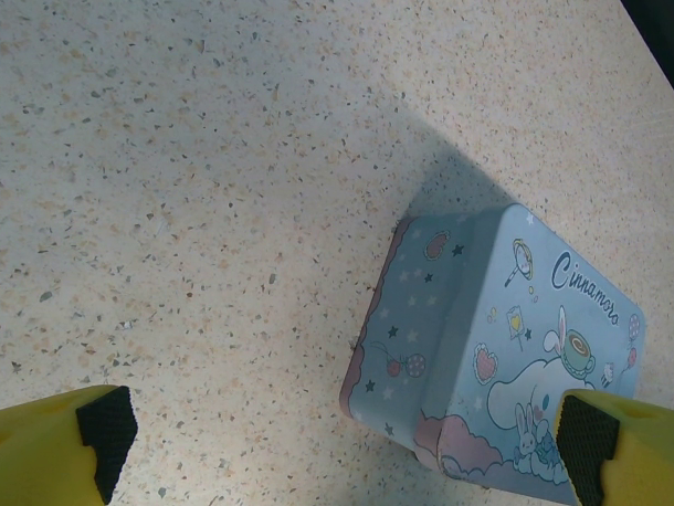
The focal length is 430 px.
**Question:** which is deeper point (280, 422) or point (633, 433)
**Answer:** point (280, 422)

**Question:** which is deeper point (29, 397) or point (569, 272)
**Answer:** point (569, 272)

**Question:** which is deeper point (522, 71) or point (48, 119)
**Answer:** point (522, 71)

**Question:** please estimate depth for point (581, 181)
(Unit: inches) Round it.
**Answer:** about 15 inches

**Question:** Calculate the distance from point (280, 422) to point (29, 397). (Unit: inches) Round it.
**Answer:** about 4 inches

